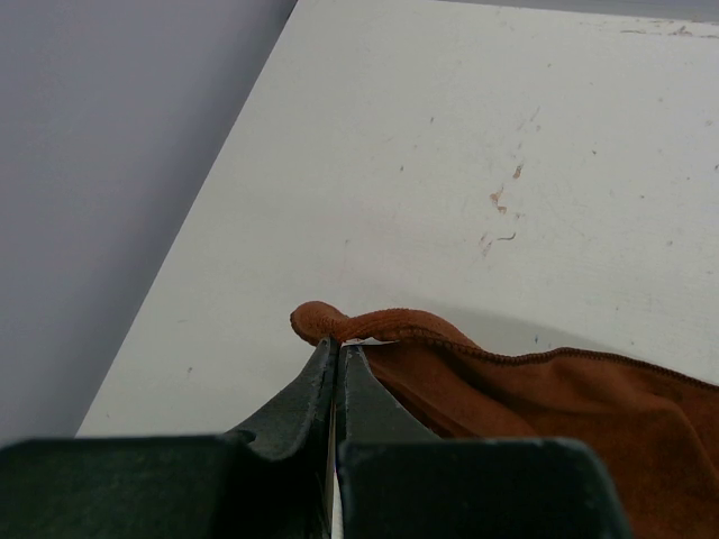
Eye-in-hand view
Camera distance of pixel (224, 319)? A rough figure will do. 0.40 m
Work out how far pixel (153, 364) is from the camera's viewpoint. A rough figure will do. 0.40 m
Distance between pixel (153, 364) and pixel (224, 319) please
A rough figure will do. 0.08 m
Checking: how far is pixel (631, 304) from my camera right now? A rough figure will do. 0.34 m
